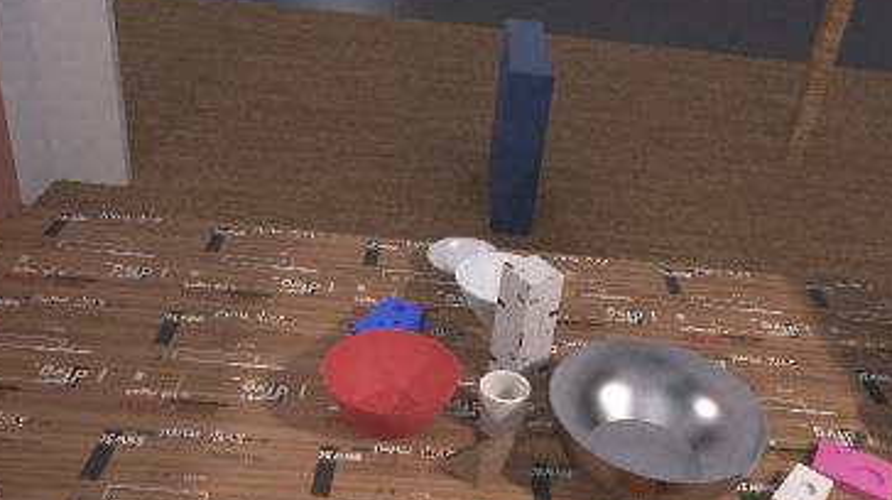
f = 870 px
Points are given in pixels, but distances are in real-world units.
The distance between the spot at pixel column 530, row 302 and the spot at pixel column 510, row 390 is 3.8in.
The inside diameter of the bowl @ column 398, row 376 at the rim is 5.3in.
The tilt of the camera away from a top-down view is 60°.
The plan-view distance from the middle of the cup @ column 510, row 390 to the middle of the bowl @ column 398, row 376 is 4.6in.
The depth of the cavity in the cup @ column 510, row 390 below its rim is 1.9in.
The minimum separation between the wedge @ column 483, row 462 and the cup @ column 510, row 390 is 0.7in.
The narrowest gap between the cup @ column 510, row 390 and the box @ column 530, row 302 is 1.2in.
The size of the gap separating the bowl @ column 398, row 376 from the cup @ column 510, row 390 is 0.9in.
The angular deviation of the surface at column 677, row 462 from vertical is 90°.
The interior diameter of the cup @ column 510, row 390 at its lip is 1.7in.
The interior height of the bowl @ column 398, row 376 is 2.4in.
